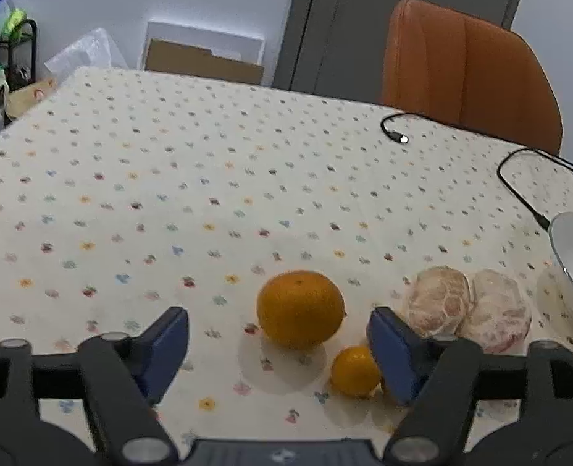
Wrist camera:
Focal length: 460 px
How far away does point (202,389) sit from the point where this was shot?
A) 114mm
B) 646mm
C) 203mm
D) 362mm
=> C
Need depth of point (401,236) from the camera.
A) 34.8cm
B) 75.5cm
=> A
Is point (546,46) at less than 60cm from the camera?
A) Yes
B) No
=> B
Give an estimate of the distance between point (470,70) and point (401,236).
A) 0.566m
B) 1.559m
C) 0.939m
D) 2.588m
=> A
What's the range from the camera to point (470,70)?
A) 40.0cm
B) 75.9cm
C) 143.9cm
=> B
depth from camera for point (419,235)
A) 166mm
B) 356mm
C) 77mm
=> B
